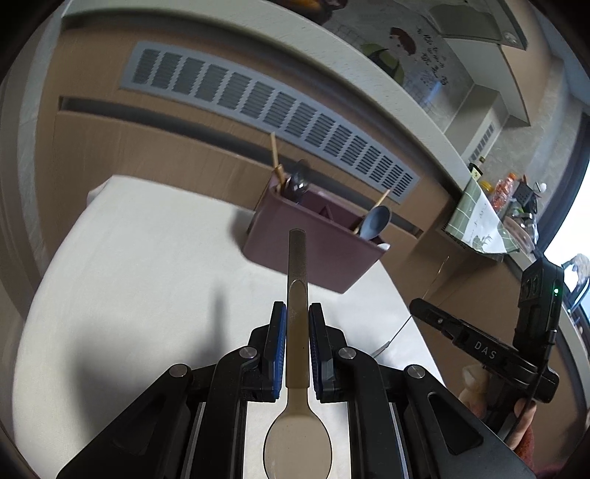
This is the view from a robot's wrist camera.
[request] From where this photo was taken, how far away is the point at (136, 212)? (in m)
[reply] 0.252m
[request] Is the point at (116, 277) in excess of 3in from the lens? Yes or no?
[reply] yes
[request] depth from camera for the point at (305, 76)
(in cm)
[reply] 26.5cm
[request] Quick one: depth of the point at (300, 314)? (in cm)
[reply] 10.4cm
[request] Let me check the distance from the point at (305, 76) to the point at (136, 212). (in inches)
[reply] 12.2in
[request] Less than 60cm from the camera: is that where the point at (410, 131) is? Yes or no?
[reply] yes
